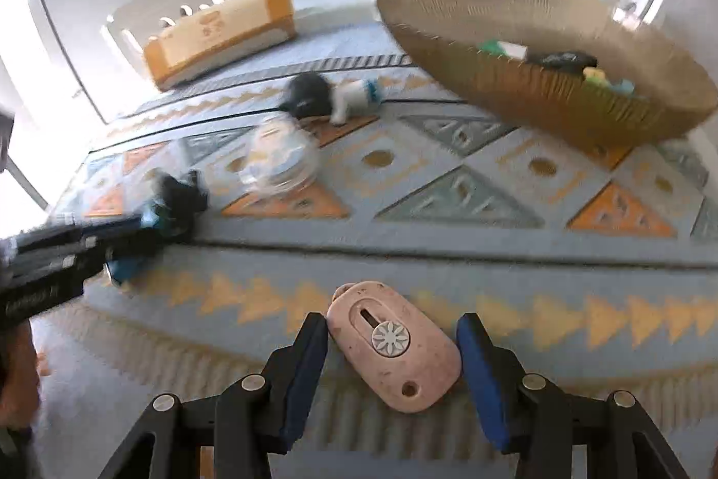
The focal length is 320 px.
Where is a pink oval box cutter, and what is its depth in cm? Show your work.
Location: (399, 346)
Opposite edges: (359, 373), (420, 312)
Size in the image = sqrt((420 - 359)^2 + (373 - 312)^2) = 86 px
True size ≈ 3.2 cm
Depth = focal length * true size / size in the image = 320 * 3.2 / 86 = 11.9 cm
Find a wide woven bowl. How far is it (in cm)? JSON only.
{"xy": [566, 102], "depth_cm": 11.3}
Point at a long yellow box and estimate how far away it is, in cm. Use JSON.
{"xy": [221, 32], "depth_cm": 27.3}
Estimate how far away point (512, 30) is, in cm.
25.5
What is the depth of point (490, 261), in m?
0.141
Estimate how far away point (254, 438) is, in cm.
5.6
